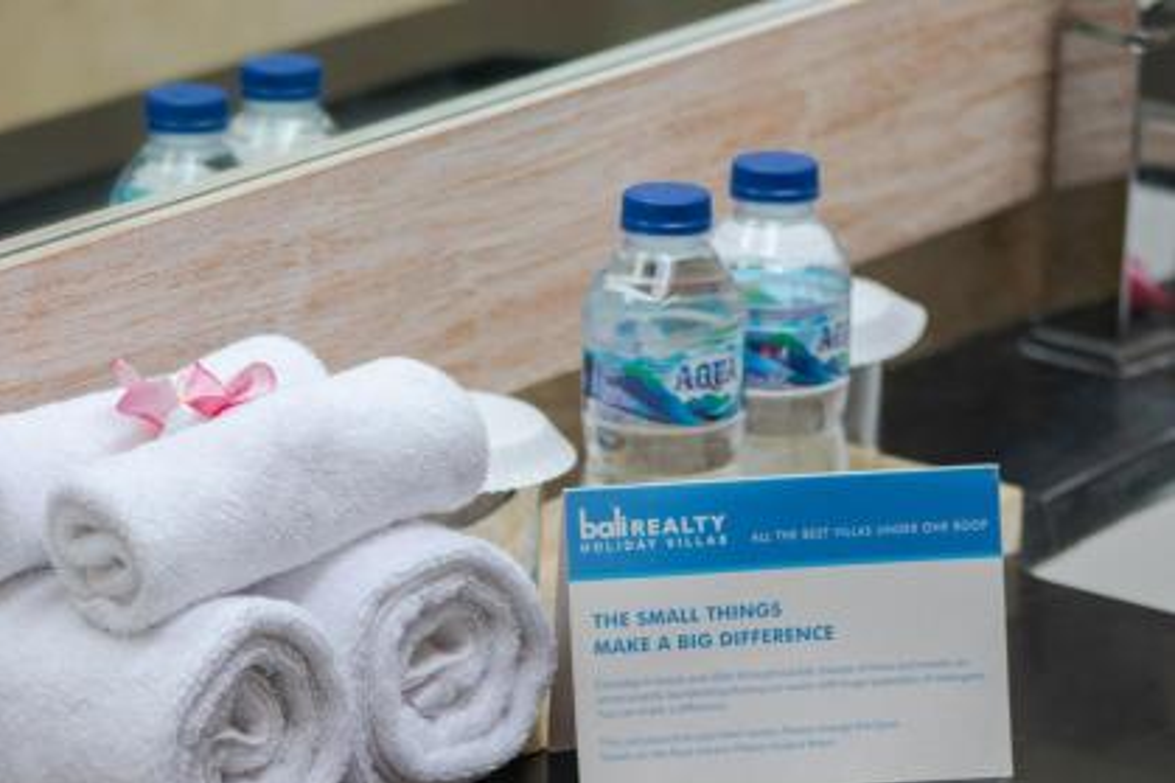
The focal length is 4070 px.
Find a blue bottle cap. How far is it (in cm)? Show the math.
Location: (666, 209)
Endpoints: (621, 209), (710, 209)
Size in pixels = 710 − 621 = 89 px
Physical size ≈ 3.0 cm
Depth = focal length × physical size ÷ size in pixels = 4070 × 3.0 ÷ 89 = 137.2 cm
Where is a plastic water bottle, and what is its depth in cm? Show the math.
Location: (789, 315)
Endpoints: (772, 152), (803, 470)
Size in pixels = √((803 − 772)² + (470 − 152)²) = 320 px
Physical size ≈ 11.2 cm
Depth = focal length × physical size ÷ size in pixels = 4070 × 11.2 ÷ 320 = 142.4 cm
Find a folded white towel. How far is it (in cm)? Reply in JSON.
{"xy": [105, 736], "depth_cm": 119.4}
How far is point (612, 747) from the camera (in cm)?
129.7
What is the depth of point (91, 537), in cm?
120.7
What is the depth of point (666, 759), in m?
1.301
